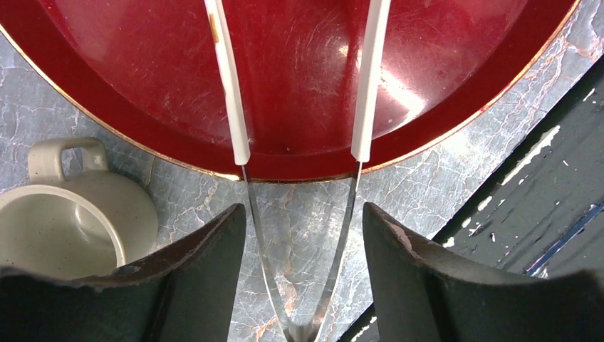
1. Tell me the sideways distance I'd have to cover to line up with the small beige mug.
14 centimetres left
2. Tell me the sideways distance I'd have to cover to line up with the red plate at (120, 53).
10 centimetres left
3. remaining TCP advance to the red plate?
~8 centimetres
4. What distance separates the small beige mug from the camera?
~18 centimetres
